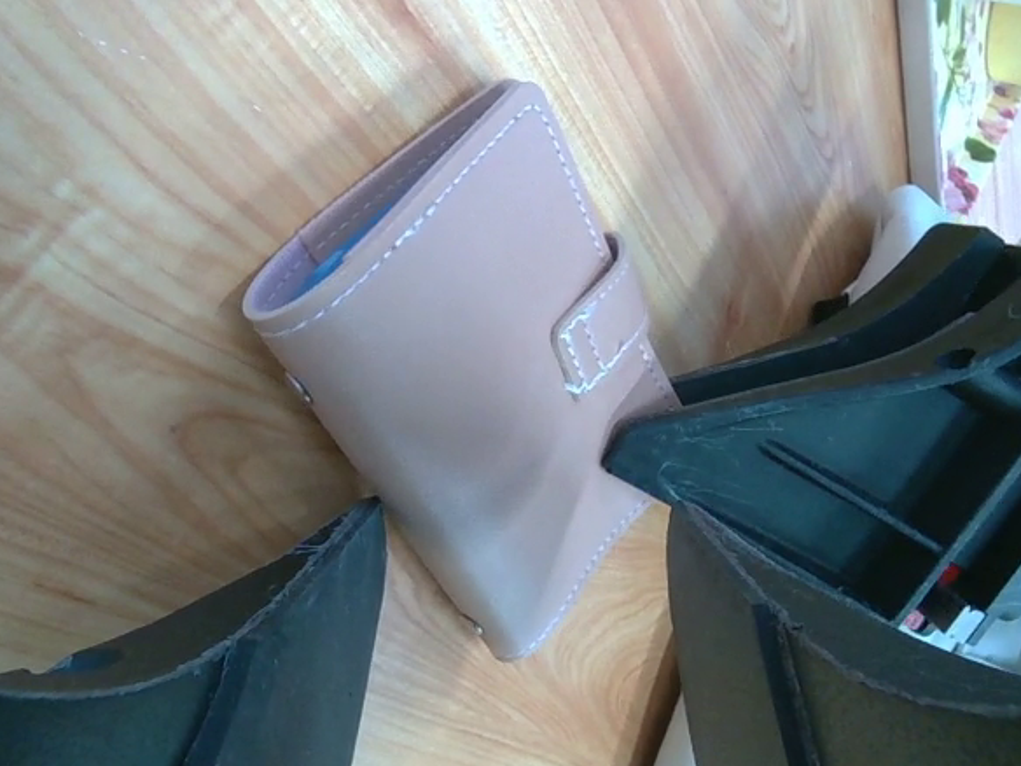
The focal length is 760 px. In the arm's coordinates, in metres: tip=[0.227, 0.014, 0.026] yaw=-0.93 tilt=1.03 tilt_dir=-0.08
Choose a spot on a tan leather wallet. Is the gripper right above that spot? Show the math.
Tan leather wallet: at (448, 305)
Spot straight below the gripper: (495, 506)
Gap right in the picture ≈ -0.015 m
Gap up in the picture ≈ 0.041 m
Picture right, in the arm's axes = (cos(yaw), sin(yaw)) = (cos(-0.93), sin(-0.93)) = (0.598, -0.802)
Picture up, in the arm's axes = (-sin(yaw), cos(yaw)) = (0.802, 0.598)
Move = gap right * picture right + gap up * picture up = -0.015 * (0.598, -0.802) + 0.041 * (0.802, 0.598) = (0.024, 0.037) m
New position = tip + move = (0.227, 0.014) + (0.024, 0.037) = (0.251, 0.051) m
Distance to move = sqrt(0.024^2 + 0.037^2) = 0.044 m
Lined up (within 0.02 m)? 0.044 >= 0.02, so no
